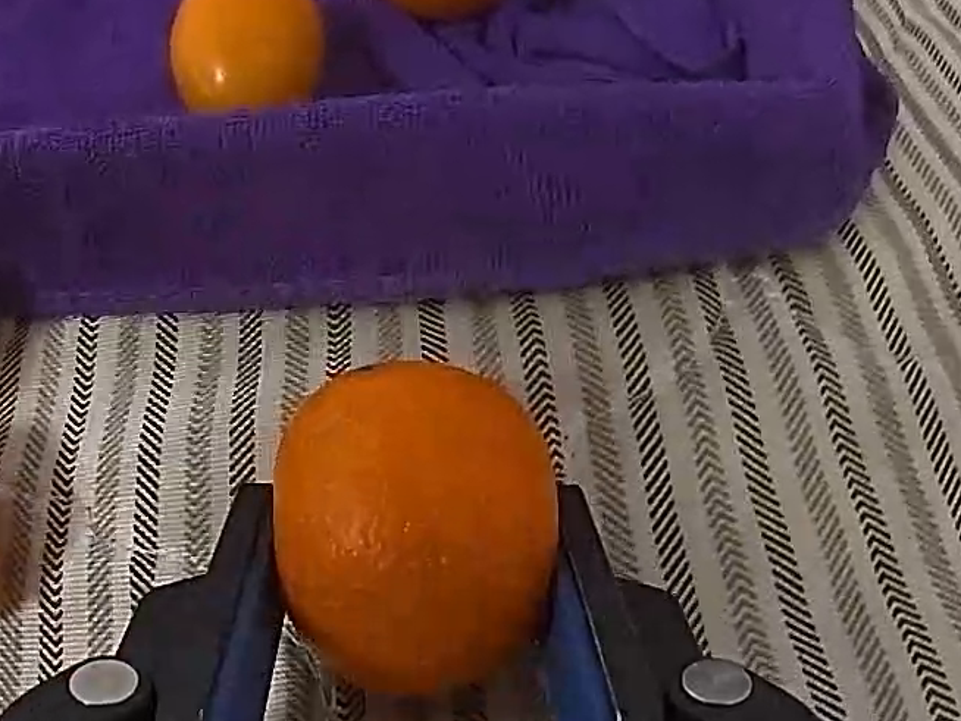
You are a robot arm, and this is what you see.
Could you tell me the width of the big orange @ (410, 472)?

Around 3.3 centimeters, I'd say.

The big orange @ (410, 472) and the purple towel: which of them is farther from the lens?

The purple towel, I'd say.

Checking: how far is the purple towel @ (656, 100) from the big orange @ (410, 472)?

About 6.8 centimeters apart.

